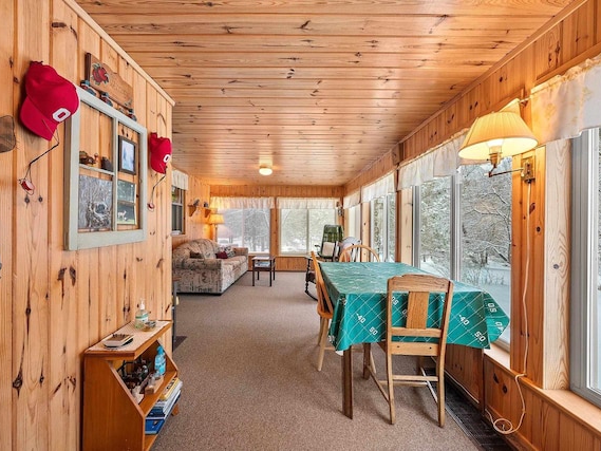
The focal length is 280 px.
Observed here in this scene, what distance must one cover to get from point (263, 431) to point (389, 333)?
3.19 feet

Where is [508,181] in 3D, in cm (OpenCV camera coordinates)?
(143, -31, 197)

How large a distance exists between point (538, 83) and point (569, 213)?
2.34 ft

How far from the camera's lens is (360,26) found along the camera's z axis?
4.86ft

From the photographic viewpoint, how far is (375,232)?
5.16 meters

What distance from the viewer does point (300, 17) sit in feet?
4.63

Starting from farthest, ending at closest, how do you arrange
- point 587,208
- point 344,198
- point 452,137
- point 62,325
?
point 344,198, point 452,137, point 587,208, point 62,325

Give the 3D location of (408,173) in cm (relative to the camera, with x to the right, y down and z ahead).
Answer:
(121, -58, 318)

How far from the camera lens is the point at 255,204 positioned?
24.4 ft

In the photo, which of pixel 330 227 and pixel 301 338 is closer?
pixel 301 338

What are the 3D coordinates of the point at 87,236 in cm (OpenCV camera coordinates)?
(-96, 5, 124)

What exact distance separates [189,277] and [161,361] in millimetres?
3381

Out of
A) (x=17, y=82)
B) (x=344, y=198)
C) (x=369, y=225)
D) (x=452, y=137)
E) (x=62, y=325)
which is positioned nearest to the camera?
(x=17, y=82)

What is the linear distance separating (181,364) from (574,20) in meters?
3.42

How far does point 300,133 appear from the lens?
324cm

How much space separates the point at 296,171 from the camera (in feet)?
18.3

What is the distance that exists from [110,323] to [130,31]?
5.13 ft

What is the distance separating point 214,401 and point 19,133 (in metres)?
1.90

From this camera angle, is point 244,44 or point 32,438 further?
point 244,44

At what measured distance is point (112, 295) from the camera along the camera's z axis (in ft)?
4.87

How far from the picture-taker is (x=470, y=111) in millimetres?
2157

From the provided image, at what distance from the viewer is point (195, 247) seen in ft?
18.4

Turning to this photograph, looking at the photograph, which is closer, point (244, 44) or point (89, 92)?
point (89, 92)
